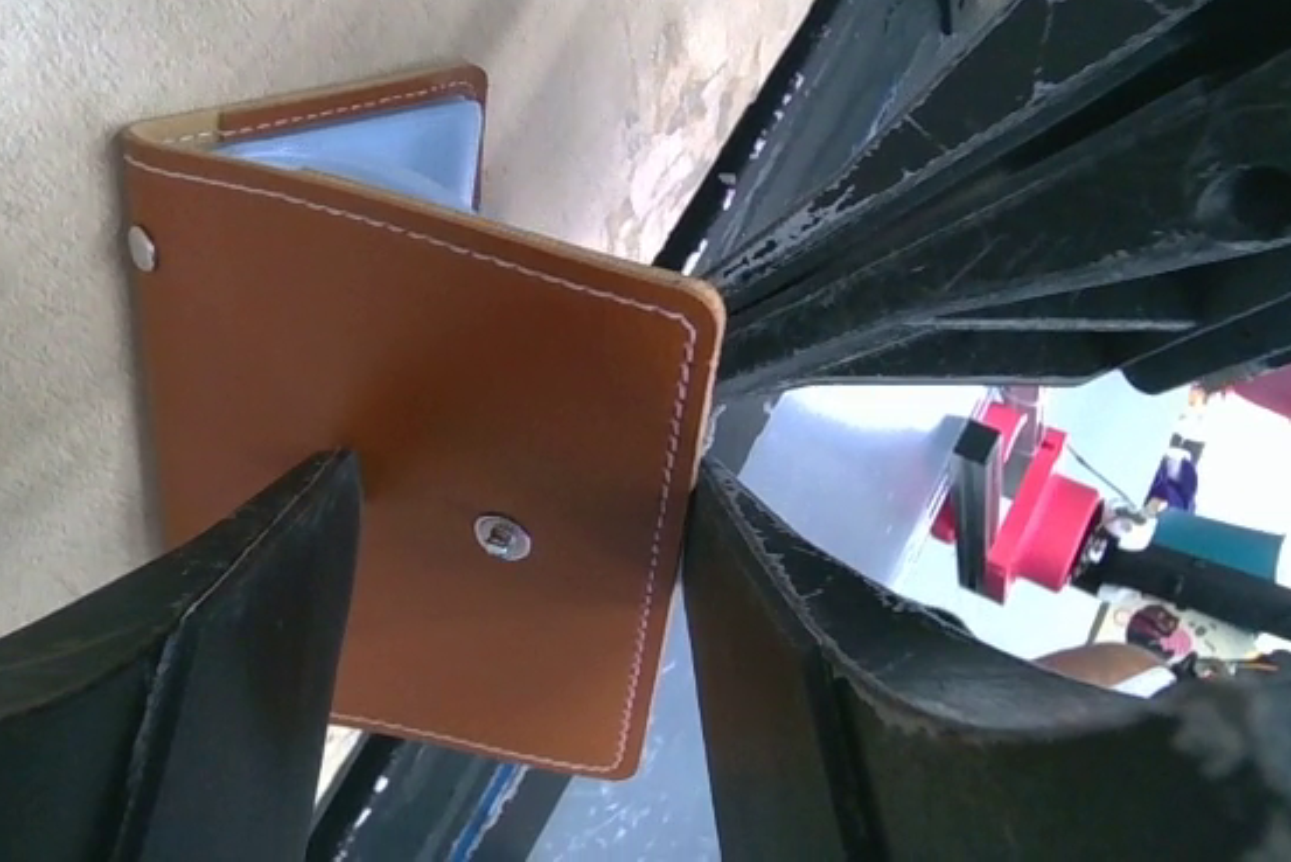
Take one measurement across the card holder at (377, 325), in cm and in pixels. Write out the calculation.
Real span ≈ 11.4 cm
Opposite edges: (409, 75), (464, 748)
Span in pixels = sqrt((464 - 409)^2 + (748 - 75)^2) = 675 px
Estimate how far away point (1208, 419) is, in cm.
253.7
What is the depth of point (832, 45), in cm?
32.1
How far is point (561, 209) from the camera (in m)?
0.234
